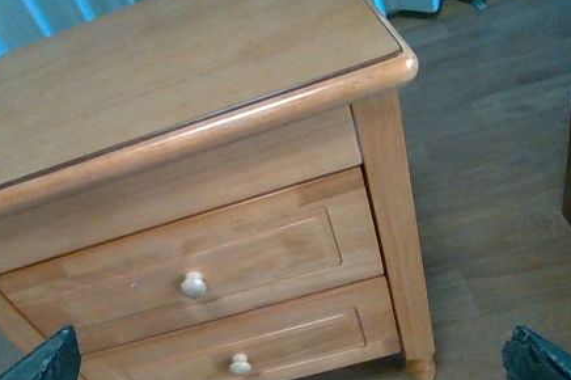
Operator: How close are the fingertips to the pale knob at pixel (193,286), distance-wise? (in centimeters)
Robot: 40.9 centimeters
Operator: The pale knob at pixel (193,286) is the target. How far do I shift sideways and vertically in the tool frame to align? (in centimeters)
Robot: left by 5.4 centimeters / down by 23.7 centimeters
